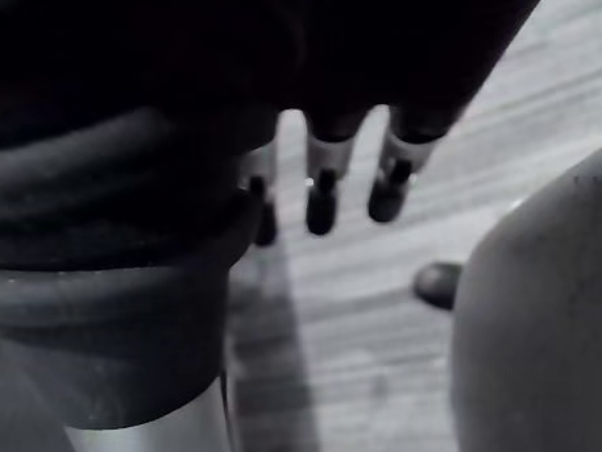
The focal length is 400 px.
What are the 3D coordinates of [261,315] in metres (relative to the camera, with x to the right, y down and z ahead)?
(-0.067, 0.153, 0.661)

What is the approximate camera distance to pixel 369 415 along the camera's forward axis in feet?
1.866

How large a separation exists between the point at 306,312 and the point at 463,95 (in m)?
0.556

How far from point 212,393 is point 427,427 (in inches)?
22.28

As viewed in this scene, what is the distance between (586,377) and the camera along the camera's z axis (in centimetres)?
7.6

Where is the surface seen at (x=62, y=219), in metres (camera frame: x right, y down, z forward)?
(-0.029, -0.001, 0.049)

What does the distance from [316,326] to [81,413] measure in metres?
0.579

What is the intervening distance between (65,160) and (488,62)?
3.49 inches

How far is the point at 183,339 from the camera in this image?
6.1 centimetres

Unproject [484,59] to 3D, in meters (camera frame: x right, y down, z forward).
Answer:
(0.040, -0.036, 0.094)

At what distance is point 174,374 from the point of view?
0.206 feet

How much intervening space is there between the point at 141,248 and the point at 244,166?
54 mm

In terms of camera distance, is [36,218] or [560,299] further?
[560,299]

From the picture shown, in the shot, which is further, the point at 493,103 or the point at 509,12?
the point at 493,103

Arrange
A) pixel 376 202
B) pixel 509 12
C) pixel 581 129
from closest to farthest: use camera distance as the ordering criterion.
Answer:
1. pixel 509 12
2. pixel 376 202
3. pixel 581 129

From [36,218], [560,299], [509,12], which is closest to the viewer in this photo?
[36,218]

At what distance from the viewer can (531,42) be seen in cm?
56.5

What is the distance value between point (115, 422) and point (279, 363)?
60.7 cm

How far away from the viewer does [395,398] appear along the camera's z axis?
55.9 cm

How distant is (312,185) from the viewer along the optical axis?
6.47 inches

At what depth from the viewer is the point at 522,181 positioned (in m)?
0.544

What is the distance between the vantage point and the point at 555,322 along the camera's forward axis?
8.5 cm

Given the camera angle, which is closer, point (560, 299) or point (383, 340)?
point (560, 299)
